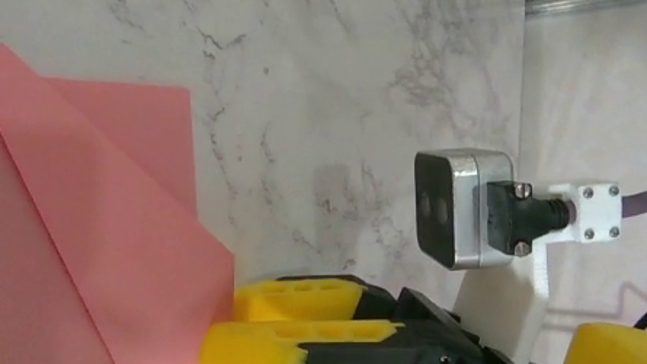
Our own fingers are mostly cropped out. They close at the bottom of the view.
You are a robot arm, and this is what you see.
Along where the gripper points, the separation between its tips and the paper at x=86, y=270 is 73 mm.
